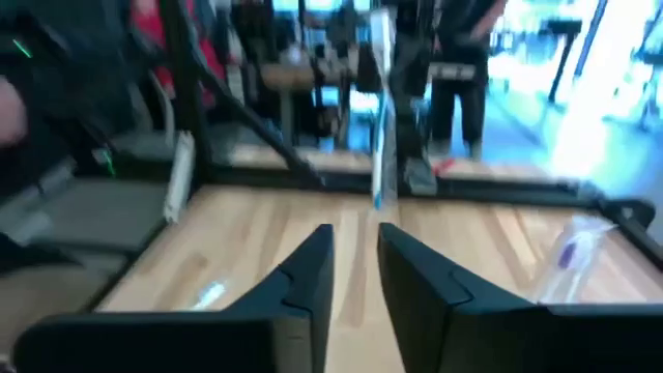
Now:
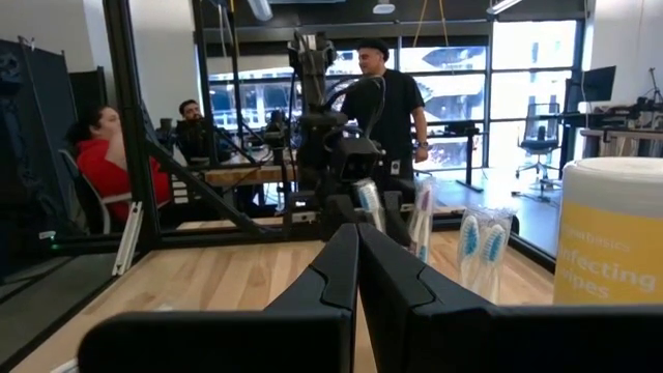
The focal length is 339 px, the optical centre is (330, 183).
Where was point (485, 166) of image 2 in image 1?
[577, 74]
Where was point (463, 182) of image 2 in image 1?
[546, 97]
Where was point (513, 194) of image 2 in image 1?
[603, 116]
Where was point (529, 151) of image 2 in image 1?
[644, 64]
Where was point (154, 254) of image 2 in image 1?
[209, 193]
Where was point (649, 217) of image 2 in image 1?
out of view
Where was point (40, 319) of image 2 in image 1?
[97, 273]
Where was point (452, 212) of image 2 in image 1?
[557, 184]
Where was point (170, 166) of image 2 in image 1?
[223, 96]
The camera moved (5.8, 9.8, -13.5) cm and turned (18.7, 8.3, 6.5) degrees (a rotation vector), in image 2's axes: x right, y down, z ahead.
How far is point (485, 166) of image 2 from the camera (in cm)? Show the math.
Match in image 1: (577, 74)
Lens distortion: small
With the camera's turn undone = (577, 74) rotated by (-18.7, -8.3, -6.5) degrees = (492, 171)
Parallax in x = 492 - 485 = 7 px, too small to triangulate
Depth by eye: about 467.4 cm
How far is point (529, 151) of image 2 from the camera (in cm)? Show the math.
Match in image 1: (644, 64)
Lens distortion: small
With the camera's turn undone = (644, 64) rotated by (-18.7, -8.3, -6.5) degrees = (540, 159)
Parallax in x = 540 - 529 = 11 px
Pixels from centre = 540 - 330 = 210 px
Depth = (focal length * move right - pixels from centre * move ahead) / parallax = (339 * 5.8 - 210 * (-13.5)) / 11 = (1966.2 - (-2835)) / 11 = 4801.2 / 11 = 436.5 cm
